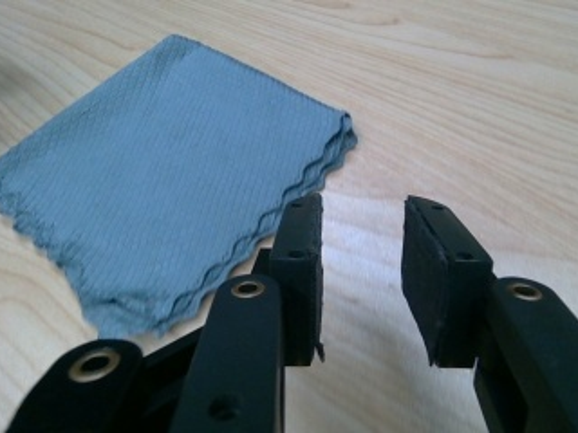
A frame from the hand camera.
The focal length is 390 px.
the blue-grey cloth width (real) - 12.4 centimetres.
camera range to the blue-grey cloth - 16.8 centimetres.
